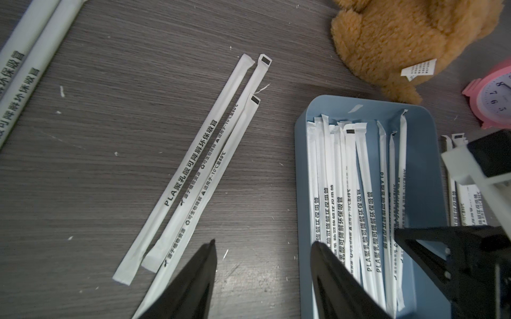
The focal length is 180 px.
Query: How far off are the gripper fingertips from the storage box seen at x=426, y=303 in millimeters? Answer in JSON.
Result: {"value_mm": 265}
